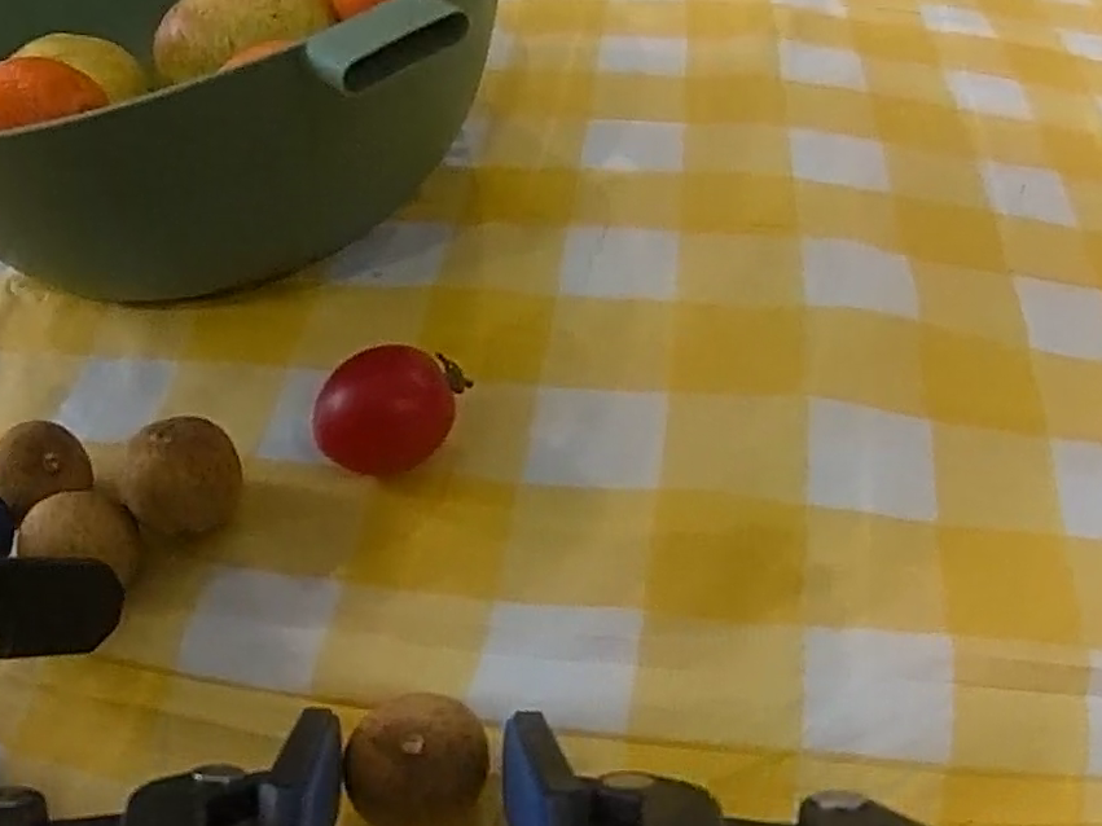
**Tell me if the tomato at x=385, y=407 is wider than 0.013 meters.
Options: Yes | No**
Yes

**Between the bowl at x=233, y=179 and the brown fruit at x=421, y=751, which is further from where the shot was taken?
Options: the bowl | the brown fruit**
the bowl

